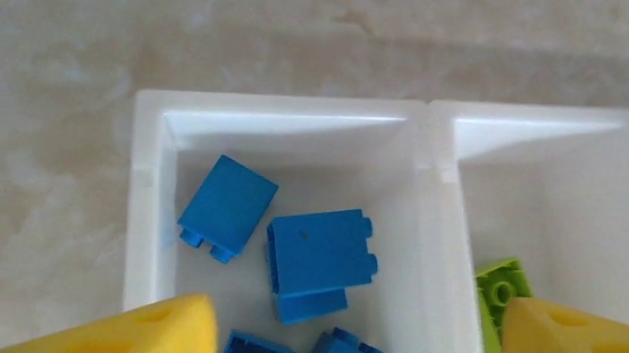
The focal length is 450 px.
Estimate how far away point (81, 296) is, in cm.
21.4
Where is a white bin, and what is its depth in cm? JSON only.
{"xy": [594, 243], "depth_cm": 24.8}
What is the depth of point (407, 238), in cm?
20.1
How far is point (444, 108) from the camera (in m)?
0.202
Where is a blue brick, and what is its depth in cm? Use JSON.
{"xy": [319, 249], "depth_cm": 18.4}
